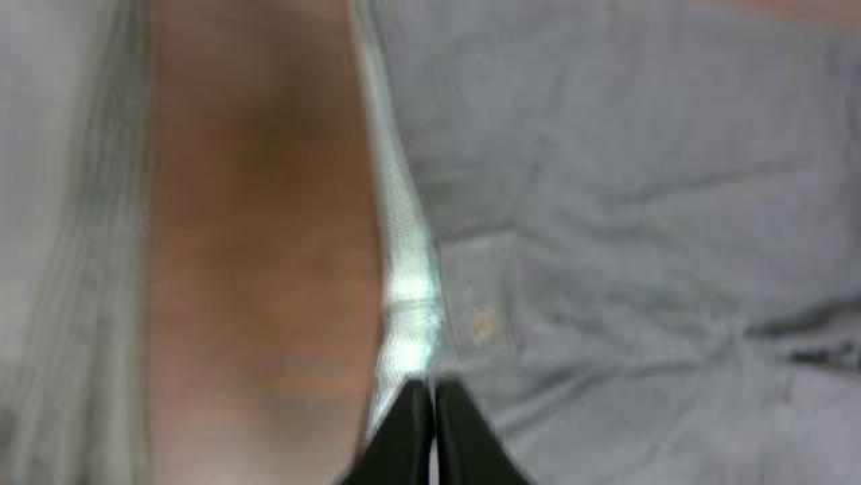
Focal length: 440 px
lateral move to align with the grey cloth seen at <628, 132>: Right: 14 centimeters.
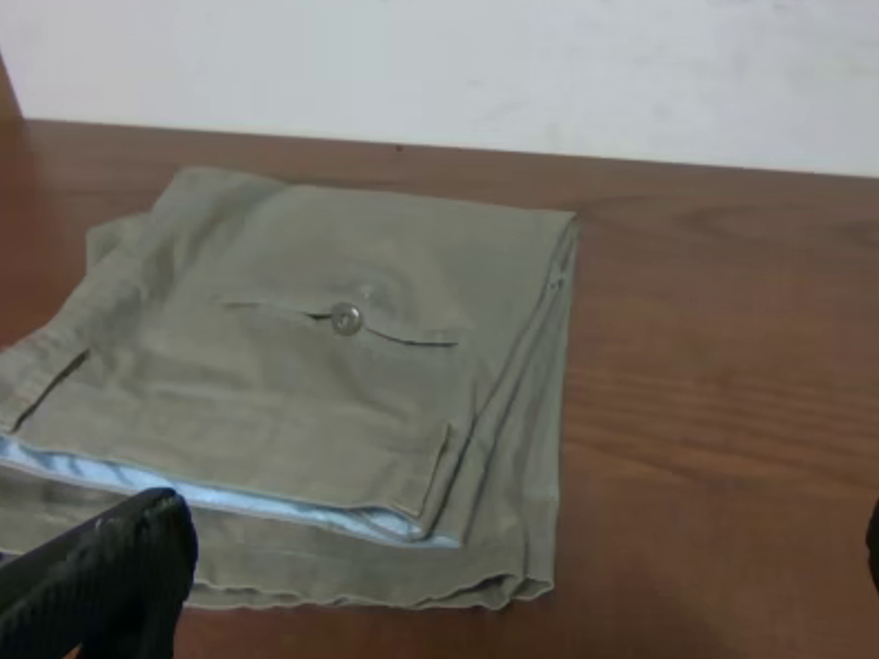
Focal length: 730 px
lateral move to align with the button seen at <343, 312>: Left: 10 centimeters.
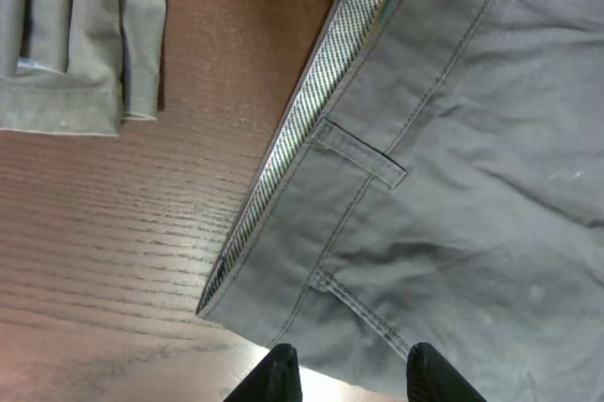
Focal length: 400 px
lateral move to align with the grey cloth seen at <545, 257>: Right: 11 centimeters.
